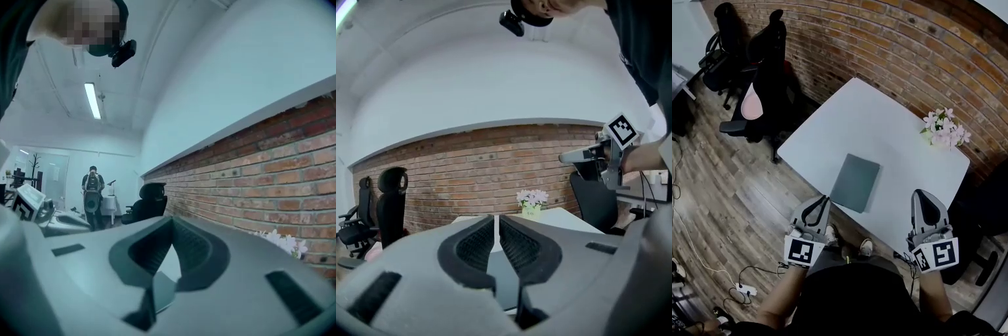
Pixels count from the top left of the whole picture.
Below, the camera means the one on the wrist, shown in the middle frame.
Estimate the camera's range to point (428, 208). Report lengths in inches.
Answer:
28.9 in.
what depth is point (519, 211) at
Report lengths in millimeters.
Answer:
764 mm.
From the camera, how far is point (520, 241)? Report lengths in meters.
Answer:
0.072 m.
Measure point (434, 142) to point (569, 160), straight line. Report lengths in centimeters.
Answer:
98.9 cm.
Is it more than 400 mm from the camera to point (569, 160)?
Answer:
No.
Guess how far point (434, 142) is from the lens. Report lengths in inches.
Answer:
30.4 in.
